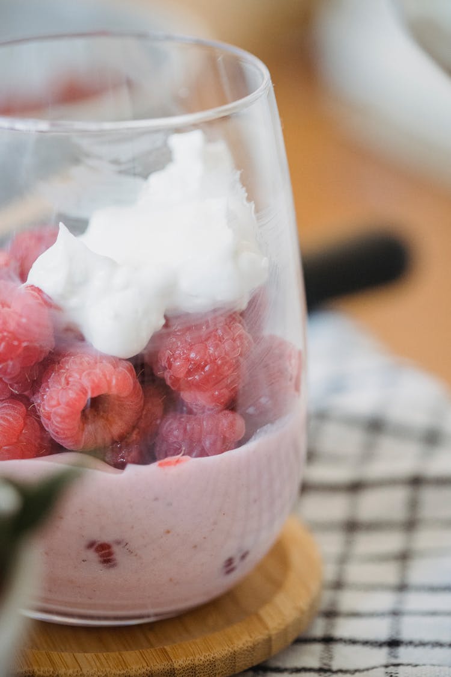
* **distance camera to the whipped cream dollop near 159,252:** 24.8 centimetres.
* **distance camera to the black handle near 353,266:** 46.3 centimetres.
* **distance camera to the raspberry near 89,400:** 23.6 centimetres.
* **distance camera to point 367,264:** 47.0 centimetres.
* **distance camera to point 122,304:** 23.8 centimetres.
